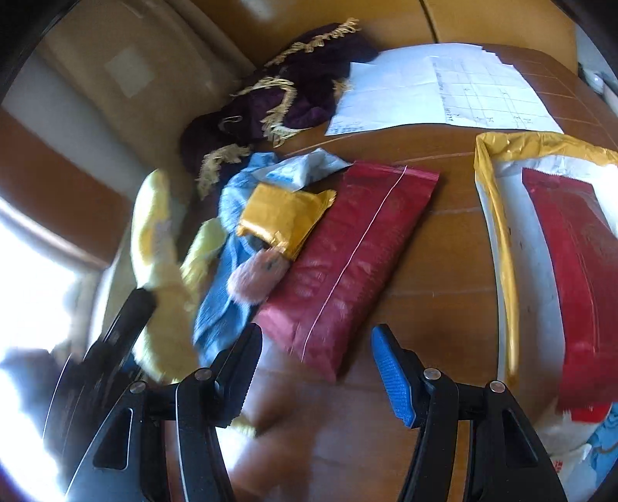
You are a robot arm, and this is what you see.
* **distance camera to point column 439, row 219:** 16.0 centimeters
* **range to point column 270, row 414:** 15.7 centimeters
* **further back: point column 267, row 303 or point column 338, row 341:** Point column 267, row 303
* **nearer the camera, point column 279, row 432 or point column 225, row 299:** Point column 279, row 432
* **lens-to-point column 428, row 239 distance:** 15.9 centimeters
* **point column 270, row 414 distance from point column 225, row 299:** 11.0 centimeters
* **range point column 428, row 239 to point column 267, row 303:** 13.2 centimeters
